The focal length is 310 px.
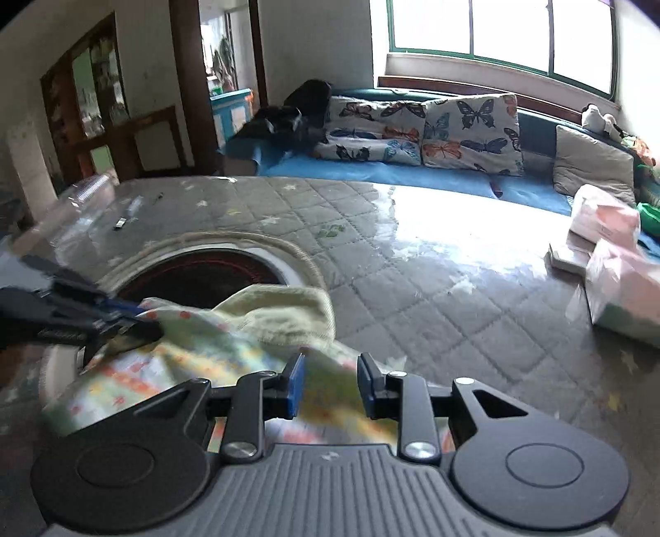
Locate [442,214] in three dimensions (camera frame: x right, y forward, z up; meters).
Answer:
(0.149, 0.380, 0.095)

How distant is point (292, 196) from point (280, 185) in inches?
2.28

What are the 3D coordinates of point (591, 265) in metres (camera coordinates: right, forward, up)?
(0.287, 0.244, 0.022)

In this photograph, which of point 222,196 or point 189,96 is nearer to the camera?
point 222,196

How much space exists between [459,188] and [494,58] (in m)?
1.697

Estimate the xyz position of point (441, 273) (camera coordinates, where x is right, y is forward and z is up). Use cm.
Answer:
(11.0, 28.8, 1.2)

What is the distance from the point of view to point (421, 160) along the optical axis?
4.889 feet

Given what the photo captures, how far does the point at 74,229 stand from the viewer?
428mm

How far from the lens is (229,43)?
9.806ft

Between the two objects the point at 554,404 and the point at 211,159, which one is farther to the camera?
the point at 211,159

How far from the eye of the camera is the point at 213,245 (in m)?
0.358

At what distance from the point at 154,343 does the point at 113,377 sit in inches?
1.80

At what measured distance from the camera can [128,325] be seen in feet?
0.655

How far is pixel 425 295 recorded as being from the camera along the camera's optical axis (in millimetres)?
266

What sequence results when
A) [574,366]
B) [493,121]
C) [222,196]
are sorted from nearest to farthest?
[574,366]
[222,196]
[493,121]

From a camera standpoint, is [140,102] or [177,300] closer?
[177,300]

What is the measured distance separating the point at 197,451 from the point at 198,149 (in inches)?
114.86

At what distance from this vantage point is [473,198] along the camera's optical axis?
0.421m

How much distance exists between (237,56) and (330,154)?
3.190 meters

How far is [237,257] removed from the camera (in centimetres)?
33.5

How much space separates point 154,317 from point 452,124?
172.7 centimetres

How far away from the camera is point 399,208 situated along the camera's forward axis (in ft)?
1.300

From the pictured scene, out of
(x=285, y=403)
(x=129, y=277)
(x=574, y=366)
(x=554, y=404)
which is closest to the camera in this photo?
(x=285, y=403)
